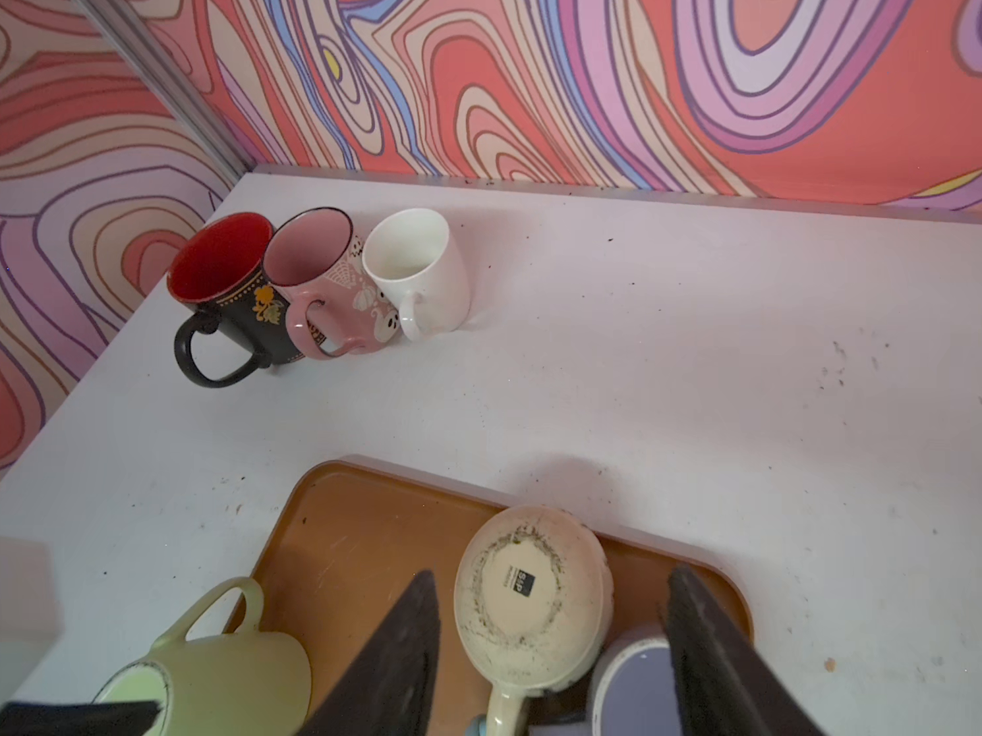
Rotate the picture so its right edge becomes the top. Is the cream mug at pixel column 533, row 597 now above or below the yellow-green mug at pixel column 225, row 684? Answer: above
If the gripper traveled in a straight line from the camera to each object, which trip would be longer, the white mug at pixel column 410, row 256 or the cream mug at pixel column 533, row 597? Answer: the white mug
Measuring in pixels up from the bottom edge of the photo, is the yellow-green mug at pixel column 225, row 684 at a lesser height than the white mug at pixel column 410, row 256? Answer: yes
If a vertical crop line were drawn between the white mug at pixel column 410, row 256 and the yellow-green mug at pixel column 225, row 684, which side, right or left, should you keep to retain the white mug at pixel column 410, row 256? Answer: right
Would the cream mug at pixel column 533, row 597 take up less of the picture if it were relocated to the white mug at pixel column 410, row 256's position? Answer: yes
